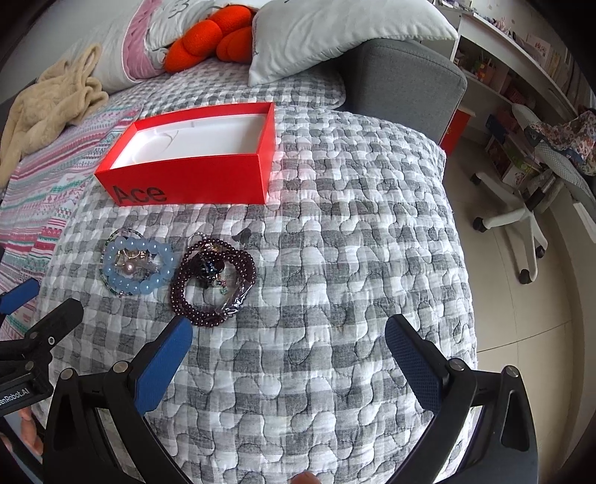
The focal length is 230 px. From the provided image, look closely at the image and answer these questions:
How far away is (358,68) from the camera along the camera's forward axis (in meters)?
0.278

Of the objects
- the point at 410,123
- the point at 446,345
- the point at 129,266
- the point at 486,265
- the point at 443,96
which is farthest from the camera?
the point at 486,265

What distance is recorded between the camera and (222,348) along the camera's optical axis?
14.6 centimetres

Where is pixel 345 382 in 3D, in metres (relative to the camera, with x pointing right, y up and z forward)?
(0.037, -0.089, 0.135)

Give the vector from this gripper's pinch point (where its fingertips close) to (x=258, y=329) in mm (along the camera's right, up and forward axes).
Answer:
(-24, -18, 23)

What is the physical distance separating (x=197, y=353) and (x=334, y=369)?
0.096 metres

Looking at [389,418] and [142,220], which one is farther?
[142,220]

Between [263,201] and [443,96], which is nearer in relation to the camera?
[263,201]

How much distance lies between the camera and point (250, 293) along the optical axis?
16.6 centimetres

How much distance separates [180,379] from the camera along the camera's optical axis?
13.2 cm

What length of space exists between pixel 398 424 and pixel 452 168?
3.771ft

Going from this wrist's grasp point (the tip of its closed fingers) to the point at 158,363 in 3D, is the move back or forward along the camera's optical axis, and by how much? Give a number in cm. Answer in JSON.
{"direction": "back", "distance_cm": 6.0}

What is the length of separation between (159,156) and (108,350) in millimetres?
194

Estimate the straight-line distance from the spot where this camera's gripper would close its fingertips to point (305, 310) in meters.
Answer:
0.033

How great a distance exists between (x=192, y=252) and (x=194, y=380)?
0.104m

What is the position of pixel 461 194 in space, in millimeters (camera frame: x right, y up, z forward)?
(737, 246, 771)

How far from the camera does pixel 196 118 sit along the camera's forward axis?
209 millimetres

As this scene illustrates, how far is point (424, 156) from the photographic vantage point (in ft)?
0.844

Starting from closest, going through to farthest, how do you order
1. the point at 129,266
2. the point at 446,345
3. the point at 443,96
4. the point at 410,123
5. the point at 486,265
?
the point at 446,345, the point at 129,266, the point at 443,96, the point at 410,123, the point at 486,265

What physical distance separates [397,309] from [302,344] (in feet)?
0.258

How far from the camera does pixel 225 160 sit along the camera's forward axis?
0.159 meters

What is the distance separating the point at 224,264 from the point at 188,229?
5.9 cm

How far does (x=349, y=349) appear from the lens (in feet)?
0.479

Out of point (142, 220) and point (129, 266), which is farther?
point (142, 220)

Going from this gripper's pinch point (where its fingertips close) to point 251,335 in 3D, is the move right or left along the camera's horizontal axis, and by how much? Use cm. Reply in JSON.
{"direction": "left", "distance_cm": 2.8}

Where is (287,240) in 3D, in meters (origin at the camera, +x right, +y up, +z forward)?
(-0.003, 0.009, 0.187)

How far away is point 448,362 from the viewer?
6.1 centimetres
